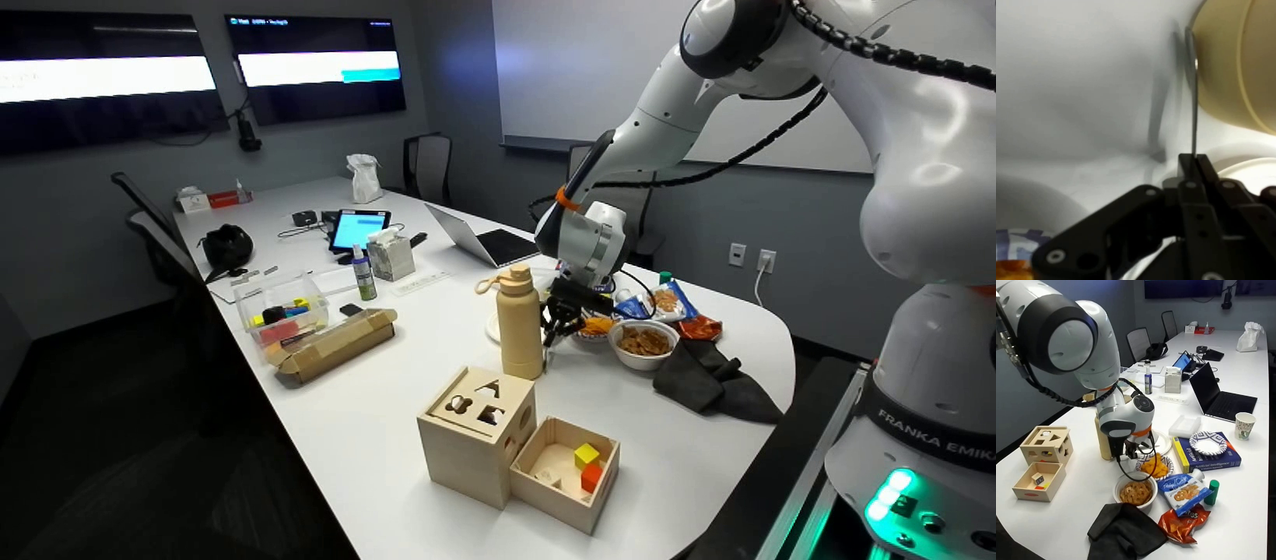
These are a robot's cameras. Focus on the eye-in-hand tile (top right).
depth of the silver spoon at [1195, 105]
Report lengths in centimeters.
About 17.3 centimeters from the camera.

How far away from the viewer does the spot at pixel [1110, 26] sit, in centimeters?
The depth is 15.8 centimeters.

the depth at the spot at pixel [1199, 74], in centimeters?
That's 17.1 centimeters.

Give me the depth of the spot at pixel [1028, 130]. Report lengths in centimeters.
Roughly 15.2 centimeters.

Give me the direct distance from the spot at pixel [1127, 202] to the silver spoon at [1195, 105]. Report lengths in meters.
Best guess: 0.085 meters.

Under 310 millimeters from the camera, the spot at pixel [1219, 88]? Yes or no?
Yes.

